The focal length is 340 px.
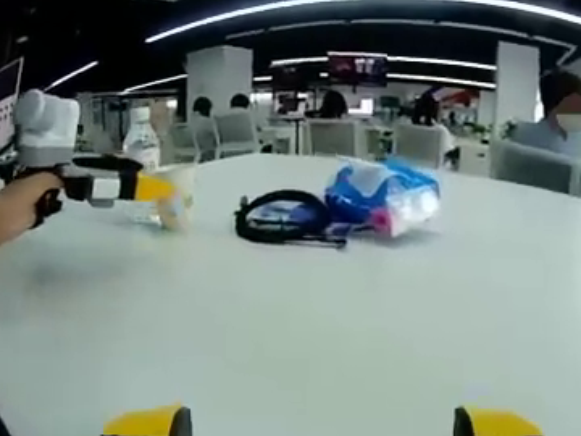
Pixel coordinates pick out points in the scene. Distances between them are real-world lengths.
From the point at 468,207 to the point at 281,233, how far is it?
413 mm

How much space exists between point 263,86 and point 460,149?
336.9 centimetres

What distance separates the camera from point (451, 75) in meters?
4.993

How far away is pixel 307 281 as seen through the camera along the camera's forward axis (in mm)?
323

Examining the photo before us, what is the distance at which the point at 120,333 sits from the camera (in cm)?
23.7

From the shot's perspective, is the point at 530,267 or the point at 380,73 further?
the point at 380,73

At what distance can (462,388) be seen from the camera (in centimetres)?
17.7

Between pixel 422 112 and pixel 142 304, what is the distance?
3.460m

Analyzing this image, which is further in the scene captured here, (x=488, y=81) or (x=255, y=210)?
(x=488, y=81)

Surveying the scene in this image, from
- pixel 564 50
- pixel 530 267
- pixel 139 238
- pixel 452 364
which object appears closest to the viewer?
pixel 452 364

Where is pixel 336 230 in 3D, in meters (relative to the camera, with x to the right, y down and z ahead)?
(0.059, 0.015, 0.438)

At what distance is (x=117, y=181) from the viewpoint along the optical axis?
33.4 cm

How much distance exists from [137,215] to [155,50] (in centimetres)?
568.6

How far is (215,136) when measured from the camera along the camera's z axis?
3.767 m

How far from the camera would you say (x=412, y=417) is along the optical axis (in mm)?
160

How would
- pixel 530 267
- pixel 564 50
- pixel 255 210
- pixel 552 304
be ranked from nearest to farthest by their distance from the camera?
pixel 552 304, pixel 530 267, pixel 255 210, pixel 564 50

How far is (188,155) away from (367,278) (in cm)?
405.5

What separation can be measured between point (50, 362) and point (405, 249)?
38.9 centimetres

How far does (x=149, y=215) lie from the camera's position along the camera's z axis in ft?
1.679

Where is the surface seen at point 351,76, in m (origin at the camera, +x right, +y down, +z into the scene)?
(0.759, -1.868, 4.174)

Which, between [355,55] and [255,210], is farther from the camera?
[355,55]

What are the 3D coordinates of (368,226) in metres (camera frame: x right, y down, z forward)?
(0.101, 0.011, 0.436)

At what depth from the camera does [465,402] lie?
0.540 feet
